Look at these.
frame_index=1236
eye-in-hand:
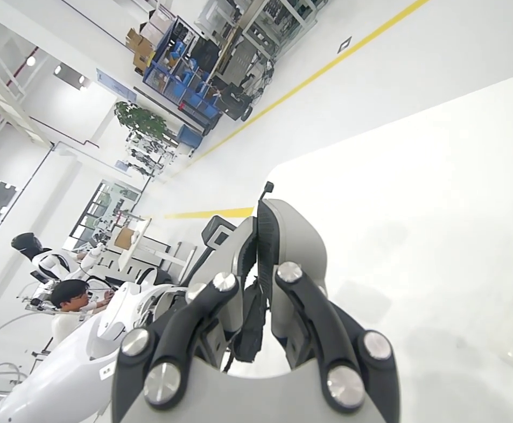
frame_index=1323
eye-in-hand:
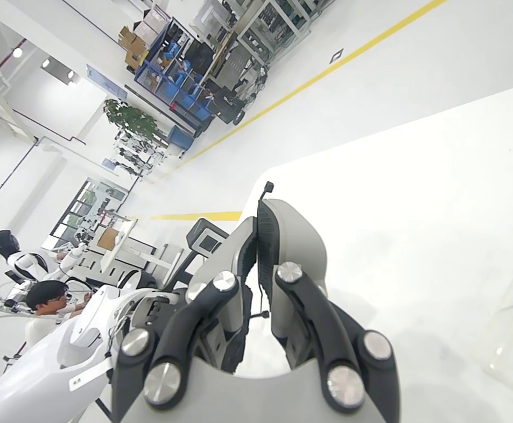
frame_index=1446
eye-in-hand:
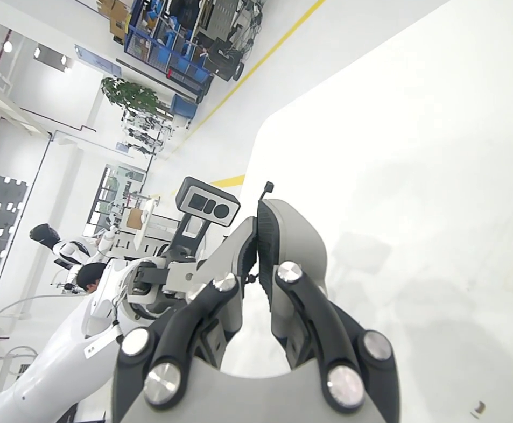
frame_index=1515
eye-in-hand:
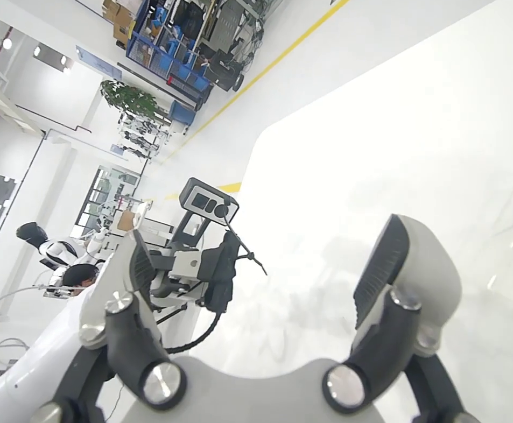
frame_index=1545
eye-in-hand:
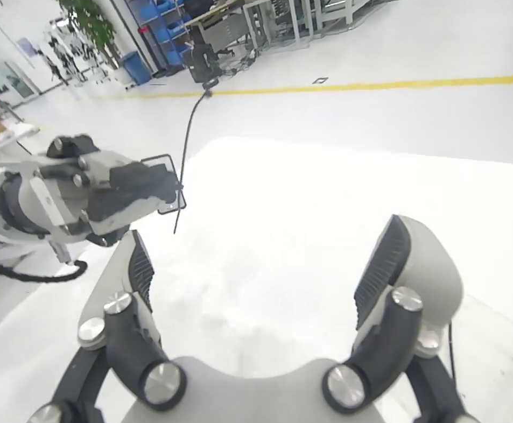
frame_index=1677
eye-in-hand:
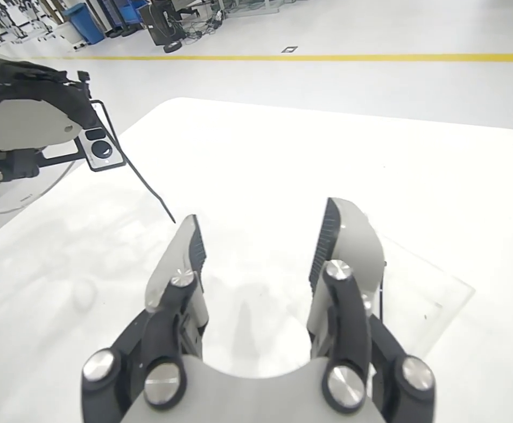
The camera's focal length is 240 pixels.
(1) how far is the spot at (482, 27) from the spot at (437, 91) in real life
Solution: 0.84 metres.
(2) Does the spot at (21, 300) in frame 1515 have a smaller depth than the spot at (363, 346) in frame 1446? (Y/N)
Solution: N.
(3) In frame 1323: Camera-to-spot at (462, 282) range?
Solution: 0.22 metres.
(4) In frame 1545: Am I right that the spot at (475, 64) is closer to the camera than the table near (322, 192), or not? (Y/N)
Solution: N.
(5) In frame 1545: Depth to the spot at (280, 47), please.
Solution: 3.61 metres.
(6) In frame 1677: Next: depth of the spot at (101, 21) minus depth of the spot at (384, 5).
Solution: 1.66 metres.
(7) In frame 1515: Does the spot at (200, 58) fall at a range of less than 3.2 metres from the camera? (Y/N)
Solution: N.
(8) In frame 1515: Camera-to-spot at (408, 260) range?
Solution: 0.07 metres.
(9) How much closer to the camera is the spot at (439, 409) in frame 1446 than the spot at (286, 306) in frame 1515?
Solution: 0.17 metres.
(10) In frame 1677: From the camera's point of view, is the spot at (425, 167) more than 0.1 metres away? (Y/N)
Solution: Y.
